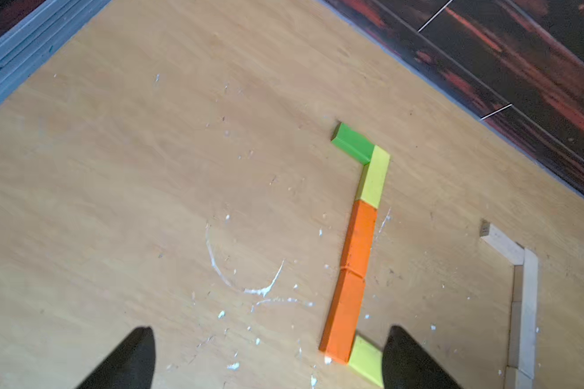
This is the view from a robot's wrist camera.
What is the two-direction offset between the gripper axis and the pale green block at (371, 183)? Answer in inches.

Right 6.0 inches / down 4.4 inches.

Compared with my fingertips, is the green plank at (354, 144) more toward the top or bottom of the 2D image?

Top.

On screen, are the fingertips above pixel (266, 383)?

Yes.

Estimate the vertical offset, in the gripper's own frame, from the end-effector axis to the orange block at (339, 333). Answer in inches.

Down 8.2 inches.

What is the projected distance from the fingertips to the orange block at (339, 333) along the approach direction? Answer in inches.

6.1 inches.

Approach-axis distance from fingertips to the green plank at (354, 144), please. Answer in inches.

13.1 inches.

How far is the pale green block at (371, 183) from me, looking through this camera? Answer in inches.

16.3 inches.

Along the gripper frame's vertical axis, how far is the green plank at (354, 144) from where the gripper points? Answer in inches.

Down 2.8 inches.

